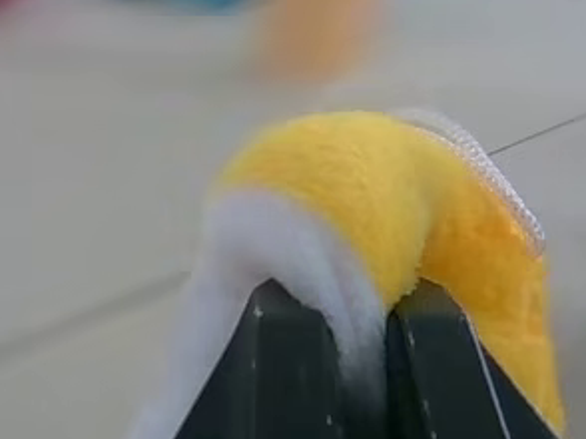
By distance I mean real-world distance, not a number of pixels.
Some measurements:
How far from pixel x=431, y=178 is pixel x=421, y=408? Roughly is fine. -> About 4 centimetres
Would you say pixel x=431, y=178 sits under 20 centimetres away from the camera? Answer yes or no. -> Yes
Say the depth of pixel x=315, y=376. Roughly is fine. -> About 7 centimetres
